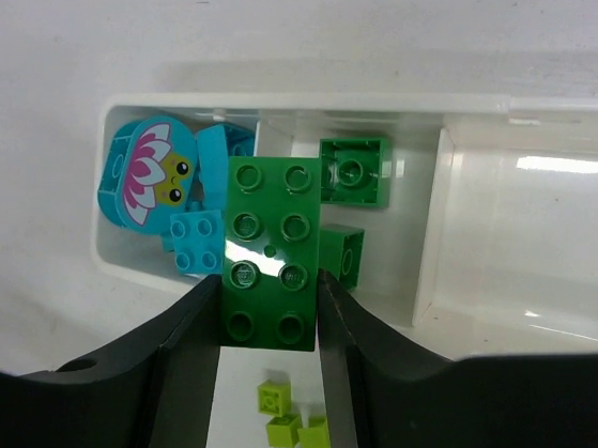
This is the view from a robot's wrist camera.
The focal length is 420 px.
Between point (x=185, y=435) and point (x=545, y=104), how far is it, in centimetres? Roughly is fine. Digits only.
Answer: 14
In this picture, how far from the camera is point (x=570, y=196), in centimetres? Roughly is fine. Digits only.
Answer: 18
Estimate the true distance between point (x=333, y=263) and point (x=172, y=418). I need it in centimetres. Roughly is fine. Digits only.
Answer: 12
I'd like the distance from the camera to point (x=333, y=263). I need it in centimetres. Roughly is fine. Digits only.
Answer: 20
point (x=172, y=418) vs point (x=545, y=104), which is further away
Answer: point (x=545, y=104)
How distant is point (x=159, y=142) from point (x=570, y=196), in centimetres? Roughly is fine. Digits only.
Answer: 19
Does the gap between the lens and point (x=159, y=142) exceed 10 centimetres?
Answer: yes
Work out how far point (x=502, y=157) is from the camera's viewpoint. I need it in centimetres. Roughly is fine. Digits only.
Answer: 19
